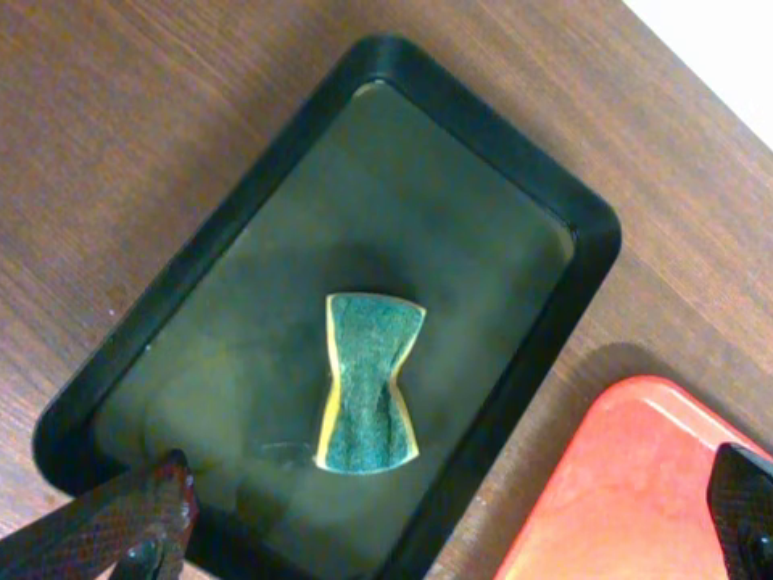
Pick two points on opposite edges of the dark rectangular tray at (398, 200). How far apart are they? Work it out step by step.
Actual size ~ 19.7 cm
Edge pixels: (196, 234), (484, 472)
Size in the image = sqrt((484 - 196)**2 + (472 - 234)**2) = 374 px
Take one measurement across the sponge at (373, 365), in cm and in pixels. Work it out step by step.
Actual size ~ 9.2 cm
Edge pixels: (364, 473), (379, 295)
Size in the image = sqrt((379 - 364)**2 + (473 - 295)**2) = 179 px
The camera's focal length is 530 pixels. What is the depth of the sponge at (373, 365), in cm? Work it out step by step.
Depth = focal length * actual size / size in the image = 530 * 9.2 / 179 = 27.2 cm
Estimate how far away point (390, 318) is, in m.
0.28
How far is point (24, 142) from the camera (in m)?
0.27
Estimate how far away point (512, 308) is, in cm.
33.0
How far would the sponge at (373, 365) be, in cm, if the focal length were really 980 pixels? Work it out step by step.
Depth = focal length * actual size / size in the image = 980 * 9.2 / 179 = 50.4 cm
